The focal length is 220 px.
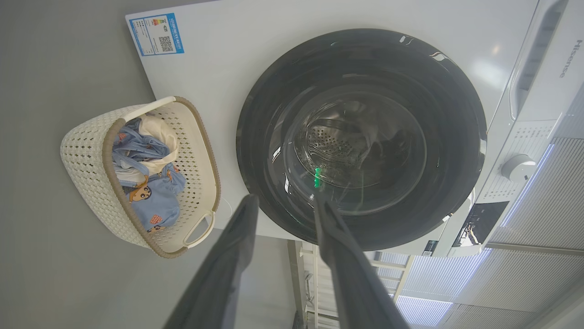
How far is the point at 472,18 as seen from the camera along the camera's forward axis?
1.024 feet

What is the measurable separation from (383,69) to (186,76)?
1.220 feet

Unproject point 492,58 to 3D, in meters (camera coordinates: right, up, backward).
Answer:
(0.312, 0.155, -0.333)

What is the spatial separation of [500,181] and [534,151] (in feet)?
0.260

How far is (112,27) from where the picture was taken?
0.417 metres

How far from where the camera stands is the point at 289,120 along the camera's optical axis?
0.459m

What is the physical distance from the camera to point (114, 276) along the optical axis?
44.6cm

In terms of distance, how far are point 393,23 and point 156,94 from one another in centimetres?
47.6

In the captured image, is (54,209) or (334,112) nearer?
(54,209)

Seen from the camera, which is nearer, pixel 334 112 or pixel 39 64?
pixel 39 64

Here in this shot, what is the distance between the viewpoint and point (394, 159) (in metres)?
0.499

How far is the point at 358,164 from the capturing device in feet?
1.787

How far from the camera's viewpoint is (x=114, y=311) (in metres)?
0.445

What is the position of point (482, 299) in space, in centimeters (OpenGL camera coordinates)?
(131.4, -94.4, -146.8)

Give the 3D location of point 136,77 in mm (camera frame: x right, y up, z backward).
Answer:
(-323, 173, -476)

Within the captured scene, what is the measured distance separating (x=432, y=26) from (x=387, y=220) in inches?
15.15

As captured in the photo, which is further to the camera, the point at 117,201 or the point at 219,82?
the point at 219,82

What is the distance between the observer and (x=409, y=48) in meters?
0.335

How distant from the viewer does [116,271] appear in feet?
1.482

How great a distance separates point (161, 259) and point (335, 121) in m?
0.547

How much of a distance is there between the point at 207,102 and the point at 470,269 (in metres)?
1.751
